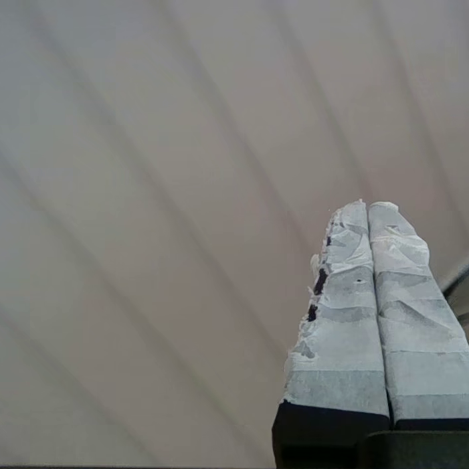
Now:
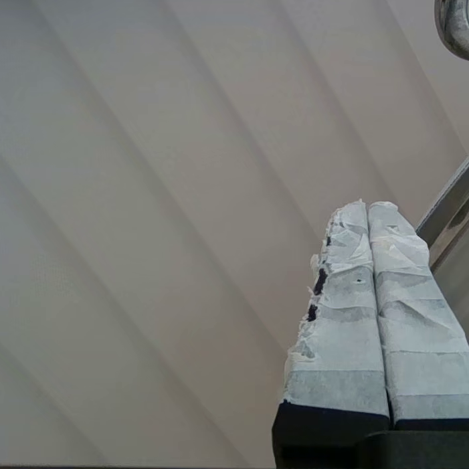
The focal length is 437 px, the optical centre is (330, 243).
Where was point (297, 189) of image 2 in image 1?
[355, 127]
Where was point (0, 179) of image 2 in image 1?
[95, 100]
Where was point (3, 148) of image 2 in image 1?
[99, 70]
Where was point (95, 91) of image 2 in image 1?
[184, 19]
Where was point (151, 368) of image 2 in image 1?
[220, 277]
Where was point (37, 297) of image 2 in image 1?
[126, 210]
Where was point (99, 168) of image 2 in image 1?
[184, 96]
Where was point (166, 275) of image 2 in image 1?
[237, 198]
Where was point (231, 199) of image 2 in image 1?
[298, 132]
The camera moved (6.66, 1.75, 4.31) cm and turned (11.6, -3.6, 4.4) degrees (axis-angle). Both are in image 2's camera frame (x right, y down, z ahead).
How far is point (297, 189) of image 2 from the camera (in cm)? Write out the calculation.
In image 1: (355, 127)
Lens distortion: small
Corrected for the turn = (355, 127) rotated by (-11.6, 3.6, -4.4) degrees = (376, 215)
Shift in x = 376 − 297 = 79 px
Pixels from centre = 376 − 330 = 46 px
Depth = (focal length × move right − pixels from centre × move ahead) ÷ shift = (437 × 6.66 − 46 × 4.31) ÷ 79 = (2910.42 − 198.26) ÷ 79 = 2712.16 ÷ 79 = 34.3 cm
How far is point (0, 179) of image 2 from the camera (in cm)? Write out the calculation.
In image 1: (95, 100)
Lens distortion: small
Corrected for the turn = (95, 100) rotated by (-11.6, 3.6, -4.4) degrees = (131, 212)
Shift in x = 131 − 0 = 131 px
Pixels from centre = 131 − 330 = -199 px
Depth = (focal length × move right − pixels from centre × move ahead) ÷ shift = (437 × 6.66 − (-199) × 4.31) ÷ 131 = (2910.42 − (-857.69)) ÷ 131 = 3768.11 ÷ 131 = 28.8 cm
